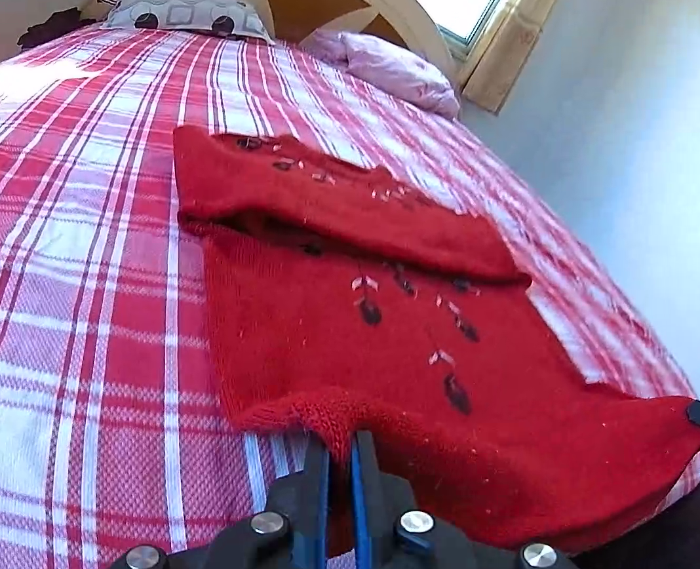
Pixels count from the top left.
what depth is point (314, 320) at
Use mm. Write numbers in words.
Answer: two hundred seventy-one millimetres
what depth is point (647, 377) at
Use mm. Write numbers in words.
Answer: four hundred eighty-six millimetres
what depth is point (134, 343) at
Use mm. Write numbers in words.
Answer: two hundred three millimetres
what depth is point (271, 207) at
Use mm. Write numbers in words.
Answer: three hundred sixteen millimetres
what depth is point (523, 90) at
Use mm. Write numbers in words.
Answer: one thousand nine hundred ninety-six millimetres
